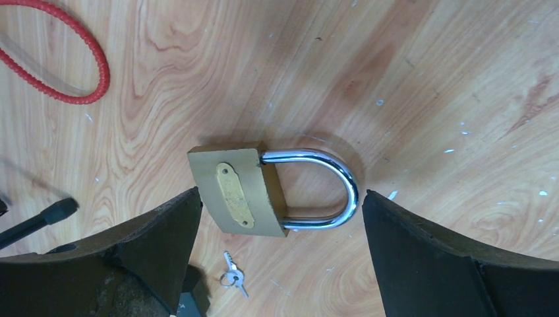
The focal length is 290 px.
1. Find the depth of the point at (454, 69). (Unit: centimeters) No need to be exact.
Approximately 12 centimeters.
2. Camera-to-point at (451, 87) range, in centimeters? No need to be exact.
Approximately 12 centimeters.
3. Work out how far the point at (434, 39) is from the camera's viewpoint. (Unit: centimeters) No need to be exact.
Approximately 12 centimeters.
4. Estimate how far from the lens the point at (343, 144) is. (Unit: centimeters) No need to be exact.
Approximately 15 centimeters.
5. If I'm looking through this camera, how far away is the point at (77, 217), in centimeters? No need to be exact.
Approximately 30 centimeters.
